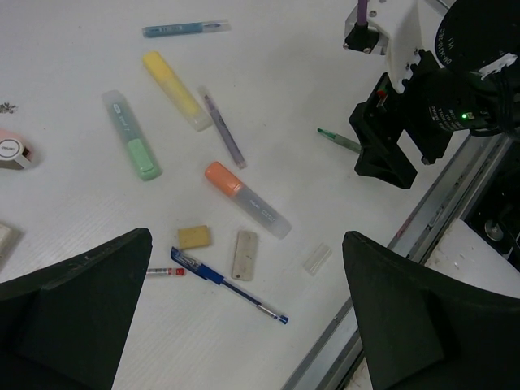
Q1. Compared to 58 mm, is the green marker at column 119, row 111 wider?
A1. No.

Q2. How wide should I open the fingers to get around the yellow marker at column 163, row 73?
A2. Approx. 25 mm.

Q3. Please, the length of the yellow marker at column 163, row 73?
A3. Approx. 118 mm.

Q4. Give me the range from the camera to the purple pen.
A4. Approx. 396 mm.

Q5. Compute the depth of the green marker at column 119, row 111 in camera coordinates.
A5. Approx. 370 mm.

